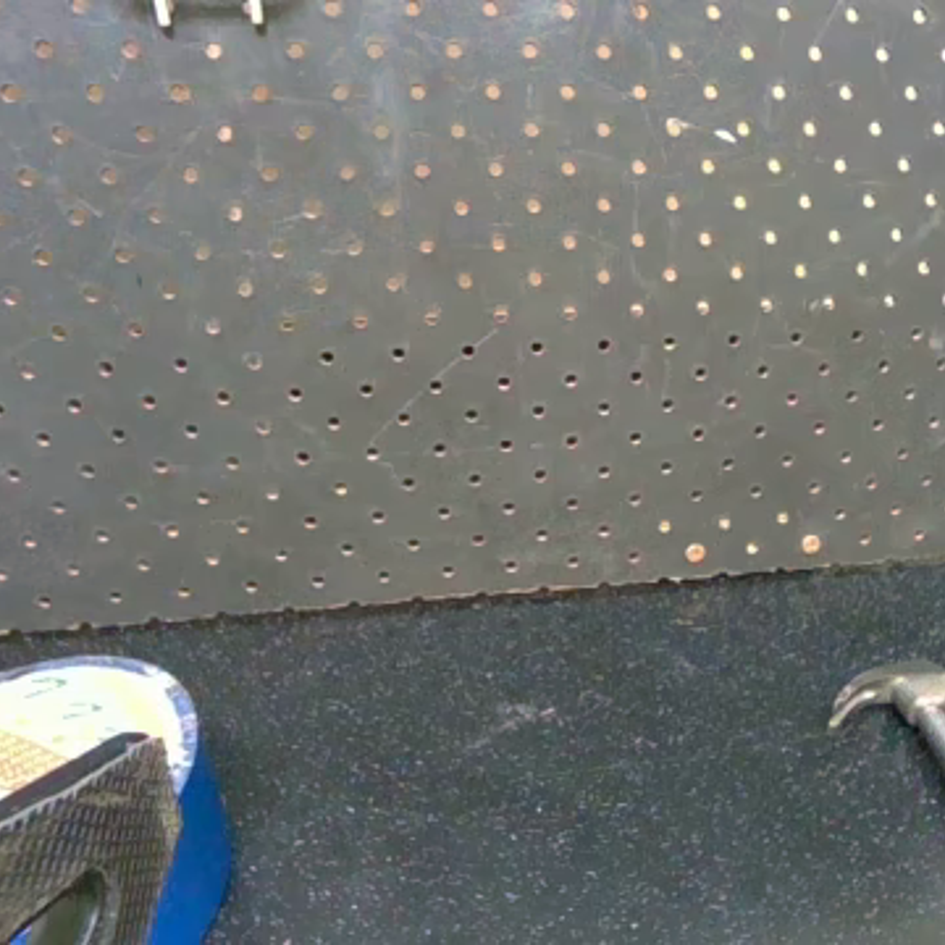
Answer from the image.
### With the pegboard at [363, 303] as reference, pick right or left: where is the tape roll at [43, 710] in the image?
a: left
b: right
a

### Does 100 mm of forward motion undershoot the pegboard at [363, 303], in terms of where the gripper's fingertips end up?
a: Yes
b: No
a

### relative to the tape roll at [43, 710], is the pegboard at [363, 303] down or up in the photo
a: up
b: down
a

